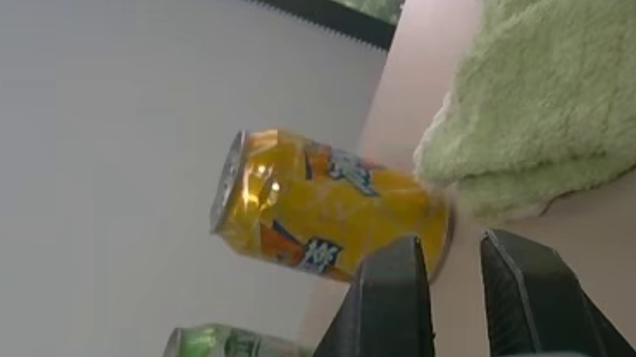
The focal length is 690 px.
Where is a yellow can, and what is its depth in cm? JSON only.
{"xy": [305, 206], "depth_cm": 28.1}
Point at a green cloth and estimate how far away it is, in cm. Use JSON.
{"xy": [543, 119], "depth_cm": 23.0}
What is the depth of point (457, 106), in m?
0.267
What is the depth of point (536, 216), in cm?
24.4
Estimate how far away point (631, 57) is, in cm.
21.0
